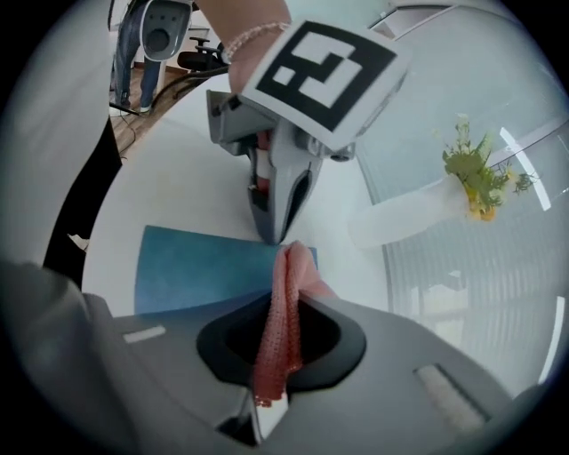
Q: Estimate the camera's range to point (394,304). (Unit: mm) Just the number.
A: 340
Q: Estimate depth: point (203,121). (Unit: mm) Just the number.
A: 177
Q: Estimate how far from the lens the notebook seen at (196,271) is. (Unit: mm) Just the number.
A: 114
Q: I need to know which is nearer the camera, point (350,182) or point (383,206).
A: point (383,206)
